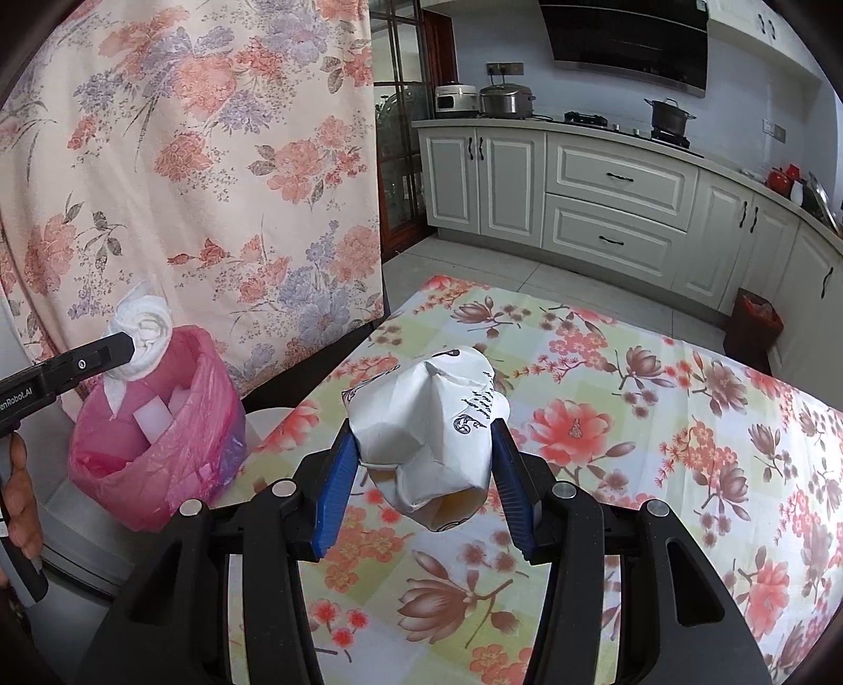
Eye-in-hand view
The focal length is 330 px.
<question>Give the 3D coordinates of the crushed white paper cup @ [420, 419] relative to the camera origin, in millimeters, with the axis convention x right, y up, z backward.</question>
<answer>(-1, -25, -112)</answer>
